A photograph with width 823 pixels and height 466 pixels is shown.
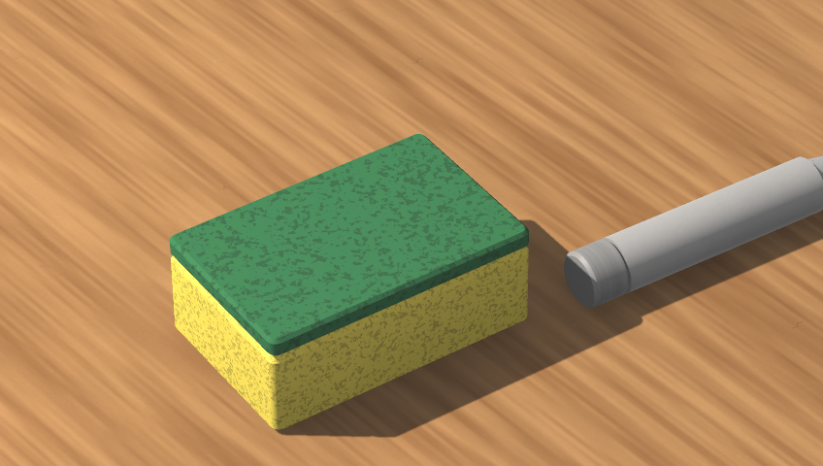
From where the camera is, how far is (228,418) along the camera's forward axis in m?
0.968

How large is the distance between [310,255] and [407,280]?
0.095ft

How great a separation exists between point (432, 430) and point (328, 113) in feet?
0.486

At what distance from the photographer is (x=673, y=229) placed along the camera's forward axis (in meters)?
1.005

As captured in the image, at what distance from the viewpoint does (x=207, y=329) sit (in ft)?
3.202

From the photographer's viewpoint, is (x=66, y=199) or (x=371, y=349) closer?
(x=371, y=349)

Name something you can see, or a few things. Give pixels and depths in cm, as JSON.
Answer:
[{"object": "sponge", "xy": [349, 280], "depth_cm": 96.1}]

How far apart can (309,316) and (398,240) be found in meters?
0.041

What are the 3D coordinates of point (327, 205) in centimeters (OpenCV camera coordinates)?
(-2.4, -0.8, 98.7)

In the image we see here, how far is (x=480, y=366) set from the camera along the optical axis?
984 millimetres

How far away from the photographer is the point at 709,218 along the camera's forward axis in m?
1.009

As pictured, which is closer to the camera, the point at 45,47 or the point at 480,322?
the point at 480,322

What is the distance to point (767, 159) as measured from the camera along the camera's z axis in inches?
41.60

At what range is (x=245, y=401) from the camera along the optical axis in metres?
0.974

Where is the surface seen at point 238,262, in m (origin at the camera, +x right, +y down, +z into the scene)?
(-0.048, 0.008, 0.967)

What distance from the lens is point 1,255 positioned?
1024mm

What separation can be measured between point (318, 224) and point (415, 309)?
38 mm
